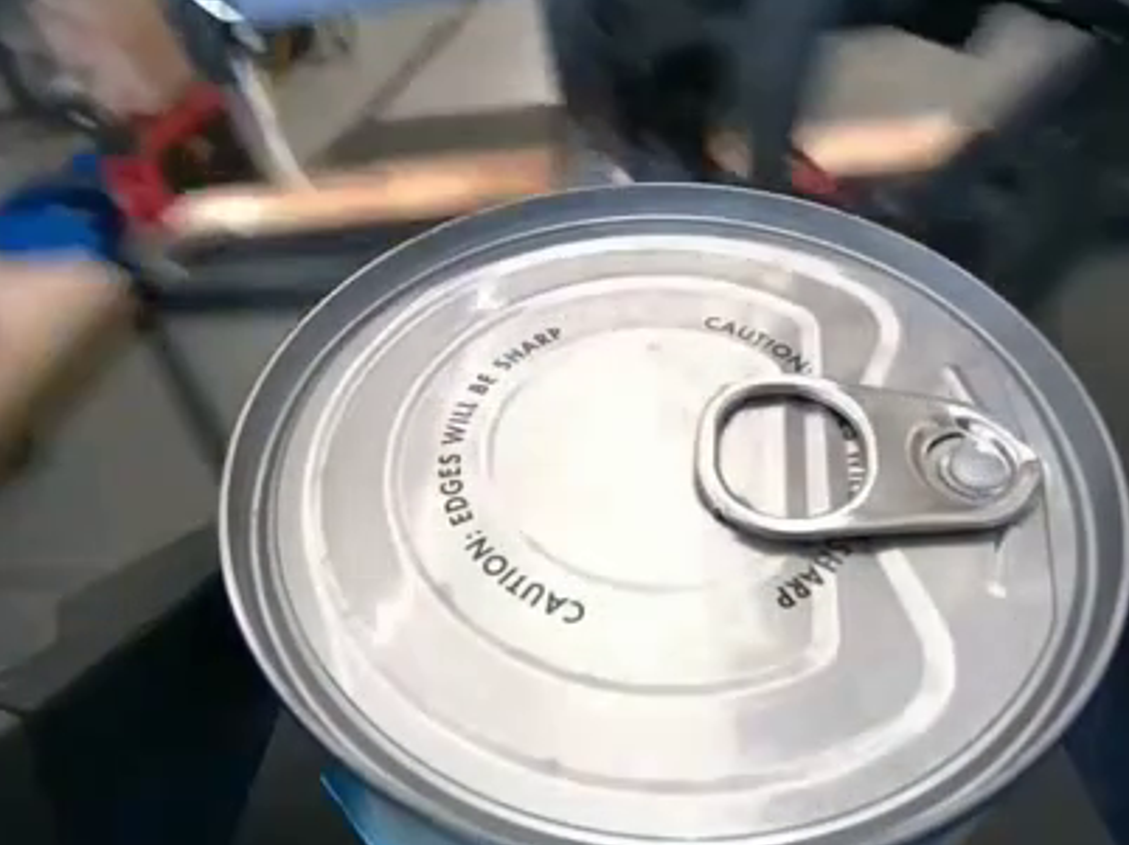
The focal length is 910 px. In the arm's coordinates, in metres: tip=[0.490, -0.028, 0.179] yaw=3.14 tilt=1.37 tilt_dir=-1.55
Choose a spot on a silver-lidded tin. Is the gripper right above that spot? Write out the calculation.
Silver-lidded tin: pixel (681, 531)
Spot straight below the gripper: (659, 529)
Error right in the image ≈ 0.002 m
Error up in the image ≈ -0.019 m
Image right, in the arm's axes = (cos(yaw), sin(yaw)) = (cos(3.14), sin(3.14)) = (-1.000, 0.002)
Image up, in the arm's axes = (-sin(yaw), cos(yaw)) = (-0.002, -1.000)
Move = error right × image right + error up × image up = 0.002 × (-1.000, 0.002) + (-0.019) × (-0.002, -1.000) = (-0.002, 0.019) m
New position = tip + move = (0.490, -0.028) + (-0.002, 0.019) = (0.488, -0.009) m
Length of the move = √((-0.002)² + 0.019²) = 0.019 m
Lined up (within 0.02 m)? 0.019 < 0.02, so yes
